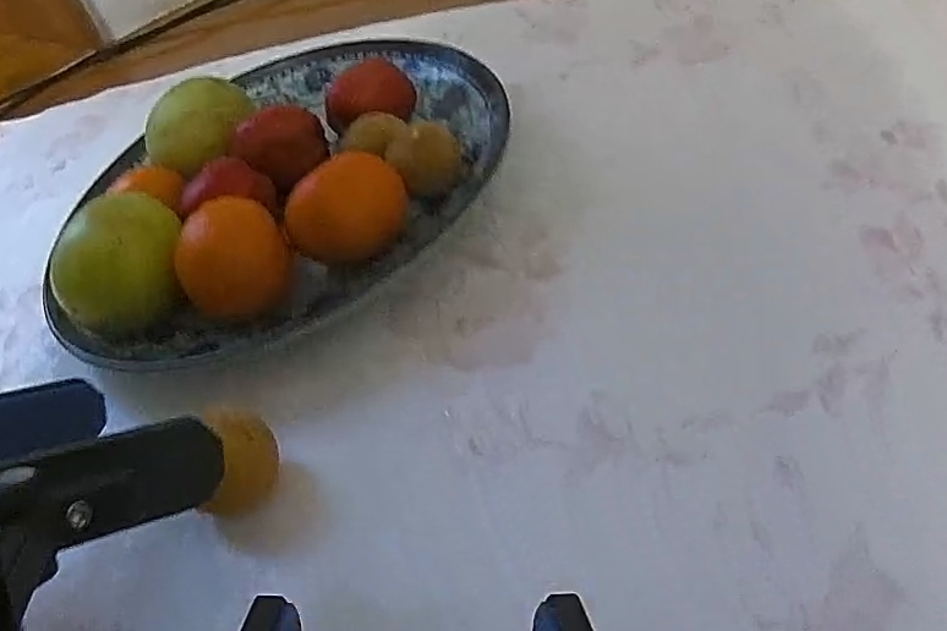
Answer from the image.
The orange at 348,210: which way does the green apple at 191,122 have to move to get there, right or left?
right
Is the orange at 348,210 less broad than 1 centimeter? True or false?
false
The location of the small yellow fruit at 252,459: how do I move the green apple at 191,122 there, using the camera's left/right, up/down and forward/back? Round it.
right 4 centimeters / down 12 centimeters / back 7 centimeters
